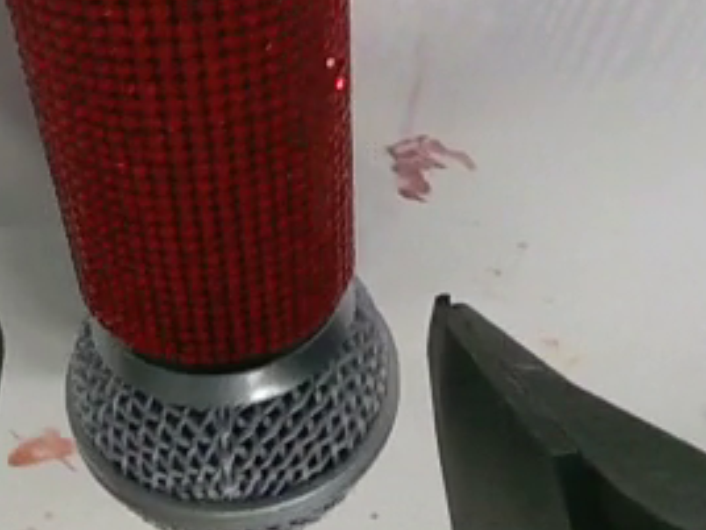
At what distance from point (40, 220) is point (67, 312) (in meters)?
0.022

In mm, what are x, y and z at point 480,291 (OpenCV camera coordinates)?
(26, 5, 215)

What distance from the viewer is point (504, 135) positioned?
7.36 inches

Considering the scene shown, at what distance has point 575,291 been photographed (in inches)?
8.87

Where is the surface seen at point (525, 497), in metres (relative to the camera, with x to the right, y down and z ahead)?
(0.016, 0.022, 0.101)

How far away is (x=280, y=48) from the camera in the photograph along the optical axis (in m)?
0.110

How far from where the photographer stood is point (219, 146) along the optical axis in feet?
0.373

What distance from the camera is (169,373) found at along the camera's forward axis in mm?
136

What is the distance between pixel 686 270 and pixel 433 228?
6.8cm

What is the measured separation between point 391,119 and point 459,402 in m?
0.061

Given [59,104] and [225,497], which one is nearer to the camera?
[59,104]

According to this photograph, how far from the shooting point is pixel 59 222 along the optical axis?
0.166 meters

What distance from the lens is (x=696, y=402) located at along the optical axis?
0.904 ft

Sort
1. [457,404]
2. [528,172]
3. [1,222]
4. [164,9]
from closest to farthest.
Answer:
[164,9]
[457,404]
[1,222]
[528,172]

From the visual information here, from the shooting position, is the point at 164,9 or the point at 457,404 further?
the point at 457,404

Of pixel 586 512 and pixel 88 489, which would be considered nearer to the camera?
pixel 586 512

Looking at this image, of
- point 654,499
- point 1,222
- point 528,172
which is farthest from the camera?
point 528,172

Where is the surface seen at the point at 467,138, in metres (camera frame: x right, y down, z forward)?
(0.020, -0.022, 0.184)

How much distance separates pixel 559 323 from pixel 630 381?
1.47 inches

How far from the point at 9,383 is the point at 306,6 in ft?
0.358

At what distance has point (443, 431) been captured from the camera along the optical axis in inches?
5.61

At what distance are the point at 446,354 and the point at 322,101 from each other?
0.039 m

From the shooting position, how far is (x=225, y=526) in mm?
144
